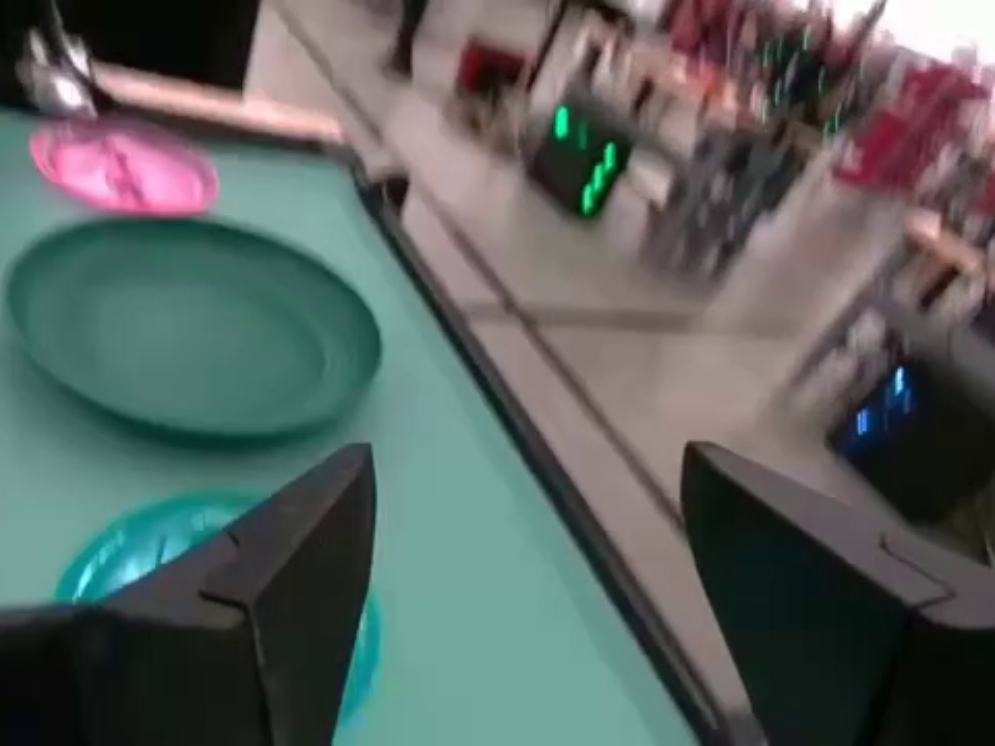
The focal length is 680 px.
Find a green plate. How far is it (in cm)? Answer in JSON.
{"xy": [191, 320], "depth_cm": 50.8}
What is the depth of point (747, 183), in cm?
357.7
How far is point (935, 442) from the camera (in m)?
2.467
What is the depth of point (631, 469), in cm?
216.0
